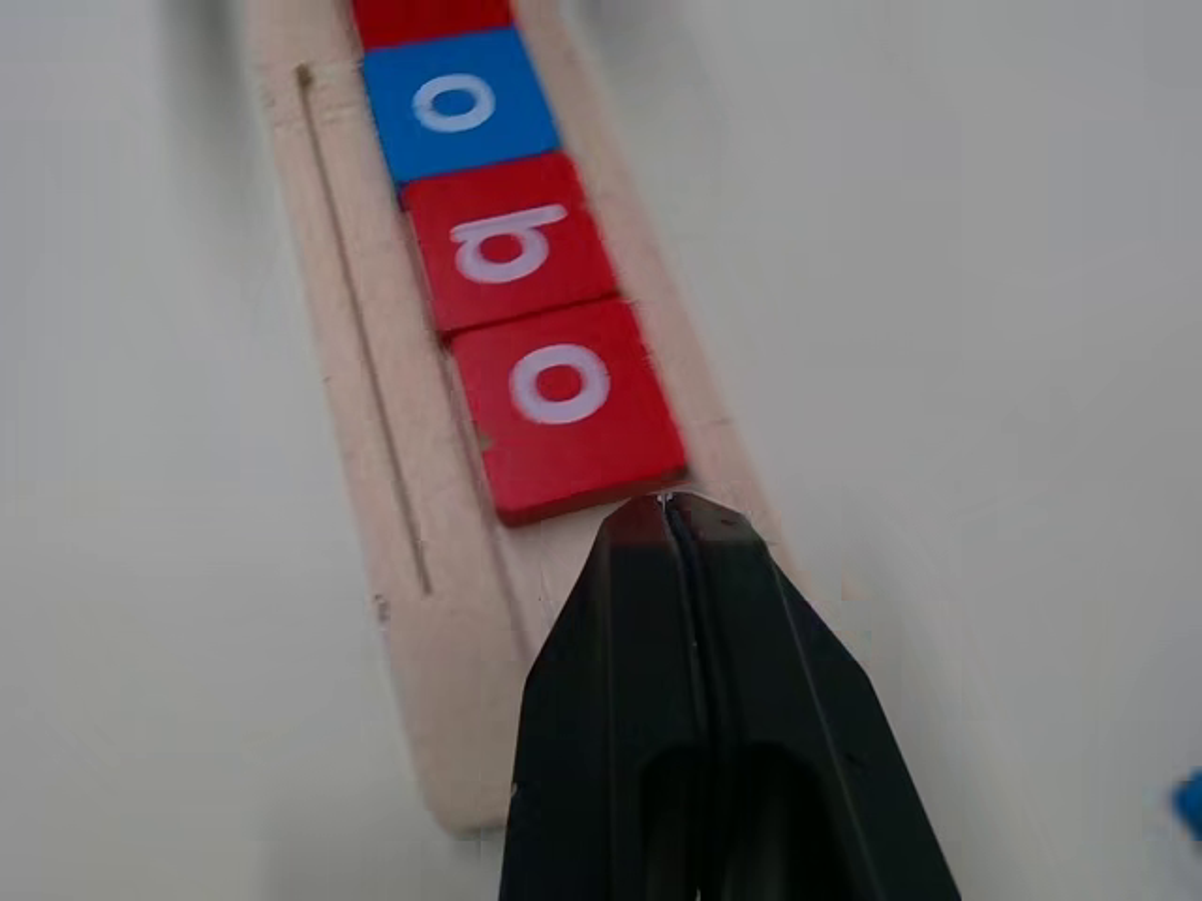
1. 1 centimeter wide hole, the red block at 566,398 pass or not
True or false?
False
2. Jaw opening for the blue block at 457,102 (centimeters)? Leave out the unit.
3.1
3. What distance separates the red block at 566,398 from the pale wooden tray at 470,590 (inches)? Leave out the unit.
1.3
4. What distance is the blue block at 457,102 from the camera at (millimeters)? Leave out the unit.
134
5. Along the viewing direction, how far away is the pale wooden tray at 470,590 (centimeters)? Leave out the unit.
10.7
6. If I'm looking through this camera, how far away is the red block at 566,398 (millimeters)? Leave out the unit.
114
